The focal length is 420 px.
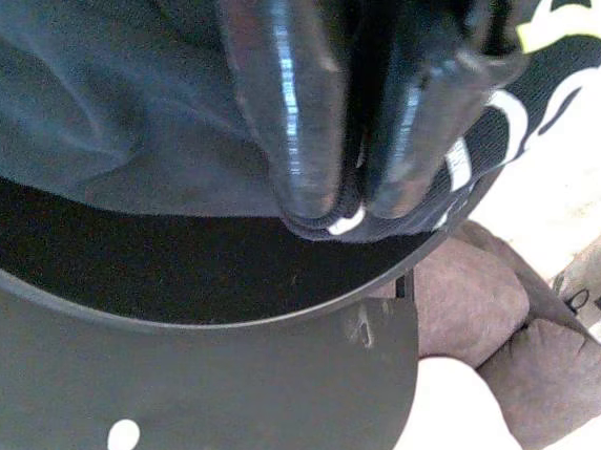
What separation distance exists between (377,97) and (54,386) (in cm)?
27.0

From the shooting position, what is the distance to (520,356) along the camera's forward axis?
31.27 inches

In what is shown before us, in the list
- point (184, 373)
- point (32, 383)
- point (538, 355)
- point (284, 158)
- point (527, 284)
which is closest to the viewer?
point (284, 158)

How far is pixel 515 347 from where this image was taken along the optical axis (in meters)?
0.801

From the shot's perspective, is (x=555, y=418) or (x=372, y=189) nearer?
(x=372, y=189)

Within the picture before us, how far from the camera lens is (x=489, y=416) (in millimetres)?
780

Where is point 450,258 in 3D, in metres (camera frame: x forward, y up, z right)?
(0.799, -0.064, 0.288)

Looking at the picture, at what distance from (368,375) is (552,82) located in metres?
0.331

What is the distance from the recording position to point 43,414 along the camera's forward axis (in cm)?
24.4

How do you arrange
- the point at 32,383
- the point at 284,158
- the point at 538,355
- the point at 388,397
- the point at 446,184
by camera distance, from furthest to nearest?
1. the point at 538,355
2. the point at 388,397
3. the point at 32,383
4. the point at 446,184
5. the point at 284,158

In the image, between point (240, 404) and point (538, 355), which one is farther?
point (538, 355)

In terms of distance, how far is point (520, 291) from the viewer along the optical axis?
86.0 centimetres

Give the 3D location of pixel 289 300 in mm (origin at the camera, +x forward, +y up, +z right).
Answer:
(253, -45, -6)

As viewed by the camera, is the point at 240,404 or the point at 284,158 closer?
the point at 284,158

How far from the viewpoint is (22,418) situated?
0.239 metres

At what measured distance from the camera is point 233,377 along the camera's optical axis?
31.0 centimetres

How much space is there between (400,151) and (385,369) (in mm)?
361

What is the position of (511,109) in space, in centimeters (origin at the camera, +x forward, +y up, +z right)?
(9.3, 2.6, 4.7)

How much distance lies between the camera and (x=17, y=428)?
0.237m

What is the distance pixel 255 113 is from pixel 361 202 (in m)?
0.032

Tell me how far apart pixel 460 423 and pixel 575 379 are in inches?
10.03

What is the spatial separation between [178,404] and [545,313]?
83.8 centimetres

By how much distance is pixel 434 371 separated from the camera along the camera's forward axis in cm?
73.3
